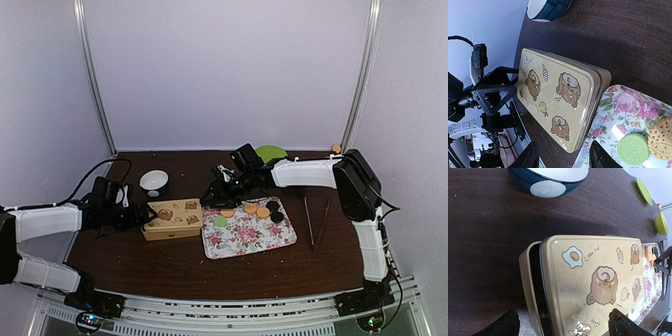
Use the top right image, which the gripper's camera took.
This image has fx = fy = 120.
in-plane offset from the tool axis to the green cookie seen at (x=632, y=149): 8.3 centimeters right, then 3.1 centimeters down
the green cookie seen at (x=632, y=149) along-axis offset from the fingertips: 0.7 centimeters
